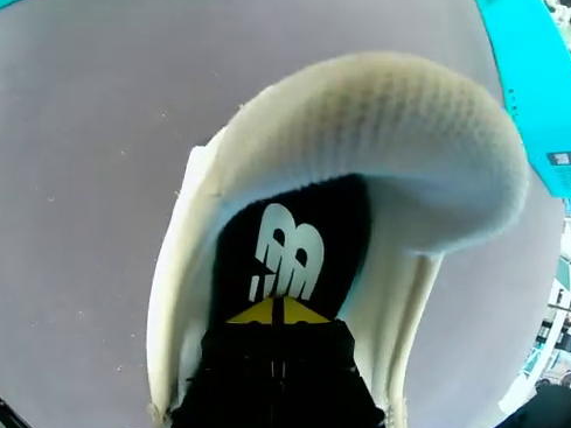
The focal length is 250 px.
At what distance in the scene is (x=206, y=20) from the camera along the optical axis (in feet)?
0.37

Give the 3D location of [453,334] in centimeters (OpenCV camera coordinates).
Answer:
(18.2, 13.1, 19.6)

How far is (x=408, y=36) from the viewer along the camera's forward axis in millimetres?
155

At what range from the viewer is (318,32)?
5.25 inches

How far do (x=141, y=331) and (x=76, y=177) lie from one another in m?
0.10

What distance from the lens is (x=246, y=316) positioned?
0.08 m

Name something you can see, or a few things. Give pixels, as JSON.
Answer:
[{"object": "black insole", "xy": [290, 240]}, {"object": "shoe", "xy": [377, 141]}]

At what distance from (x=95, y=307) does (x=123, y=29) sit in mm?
178

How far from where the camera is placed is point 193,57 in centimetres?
11.5

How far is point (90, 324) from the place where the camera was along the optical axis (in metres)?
0.11

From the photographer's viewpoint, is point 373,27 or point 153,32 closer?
point 153,32

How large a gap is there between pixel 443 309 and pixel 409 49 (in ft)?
0.77

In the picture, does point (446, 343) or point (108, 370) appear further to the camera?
point (446, 343)

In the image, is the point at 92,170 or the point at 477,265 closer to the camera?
the point at 92,170

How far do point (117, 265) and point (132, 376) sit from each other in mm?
84

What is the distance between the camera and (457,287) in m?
0.19

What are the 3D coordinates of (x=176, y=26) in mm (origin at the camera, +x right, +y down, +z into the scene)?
(-67, -117, 109)

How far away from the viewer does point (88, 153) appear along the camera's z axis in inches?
4.06
